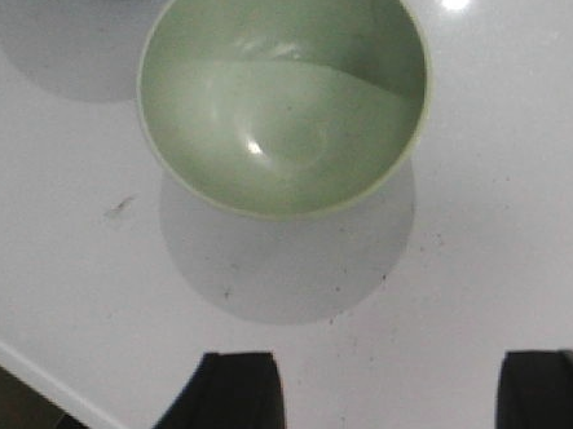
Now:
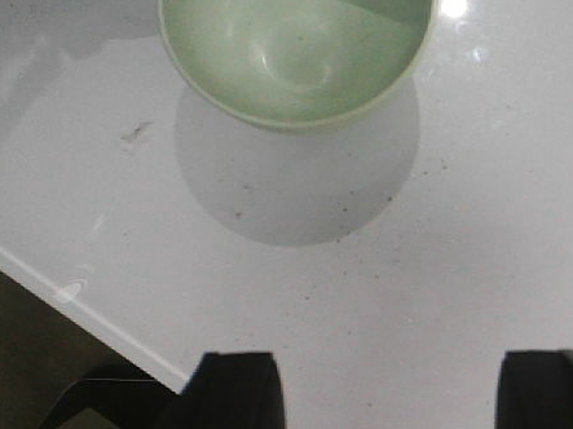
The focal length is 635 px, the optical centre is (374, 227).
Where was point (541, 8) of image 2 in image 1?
[539, 68]
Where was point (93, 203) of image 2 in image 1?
[76, 285]
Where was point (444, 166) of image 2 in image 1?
[440, 239]
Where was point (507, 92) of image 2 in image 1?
[505, 159]
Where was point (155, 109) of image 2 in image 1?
[139, 182]
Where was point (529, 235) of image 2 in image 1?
[530, 313]
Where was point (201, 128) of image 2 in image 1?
[186, 202]
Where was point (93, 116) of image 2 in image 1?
[74, 192]
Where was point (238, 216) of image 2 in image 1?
[227, 296]
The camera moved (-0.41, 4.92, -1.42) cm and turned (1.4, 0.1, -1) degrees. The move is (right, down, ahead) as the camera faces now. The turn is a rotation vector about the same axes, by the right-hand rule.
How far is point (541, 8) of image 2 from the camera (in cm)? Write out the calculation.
Same point in image 1: (539, 68)
Lens distortion: small
Without the rotation = (539, 68) rotated by (-1.4, -0.1, 1) degrees = (539, 87)
Parallax in y = 87 - 8 = 79 px
Pixels from centre = 87 - 227 = -140 px
Depth = (focal length × move down - pixels from centre × move ahead) / parallax = (635 × 4.92 - (-140) × (-1.42)) / 79 = (3124.2 - 198.8) / 79 = 2925.4 / 79 = 37.0 cm
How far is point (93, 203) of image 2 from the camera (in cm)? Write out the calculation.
Same point in image 1: (76, 285)
Lens distortion: small
Without the rotation = (76, 285) rotated by (-1.4, -0.1, 1) degrees = (73, 295)
Parallax in y = 295 - 203 = 92 px
Pixels from centre = 295 - 227 = 68 px
Depth = (focal length × move down - pixels from centre × move ahead) / parallax = (635 × 4.92 - 68 × (-1.42)) / 92 = (3124.2 - (-96.56)) / 92 = 3220.76 / 92 = 35.0 cm
